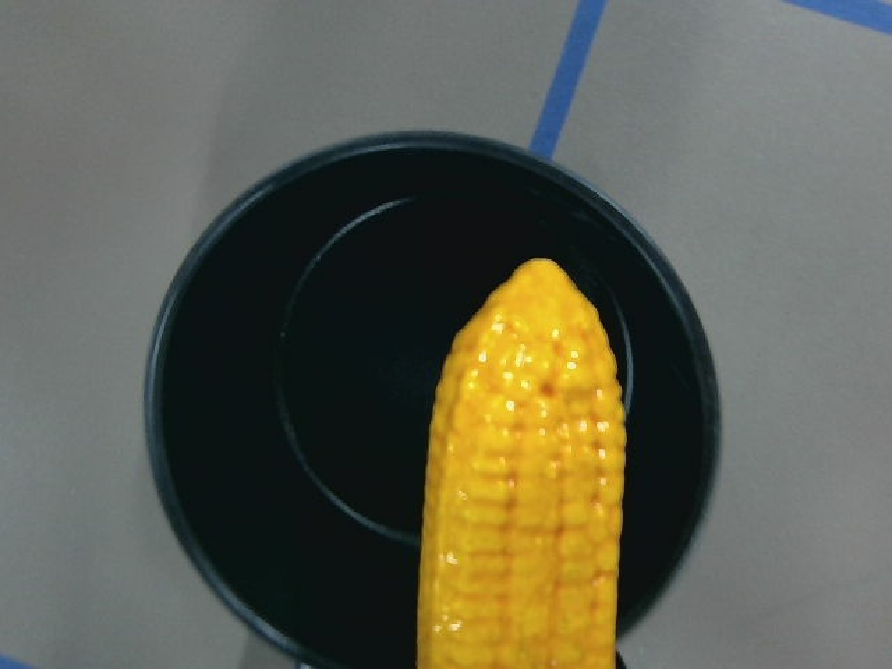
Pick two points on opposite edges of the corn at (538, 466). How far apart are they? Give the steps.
True span ≈ 4.0 cm
Endpoints: (428, 461), (622, 471)
Span in the image = √((622 − 428)² + (471 − 461)²) = 194 px
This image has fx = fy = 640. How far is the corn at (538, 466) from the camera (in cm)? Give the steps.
Depth = focal length × true span ÷ span in the image = 640 × 4.0 ÷ 194 = 13.2 cm
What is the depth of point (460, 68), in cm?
25.8
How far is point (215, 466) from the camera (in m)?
0.23
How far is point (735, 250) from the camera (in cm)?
25.6
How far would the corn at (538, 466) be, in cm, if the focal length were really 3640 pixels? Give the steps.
Depth = focal length × true span ÷ span in the image = 3640 × 4.0 ÷ 194 = 75.1 cm
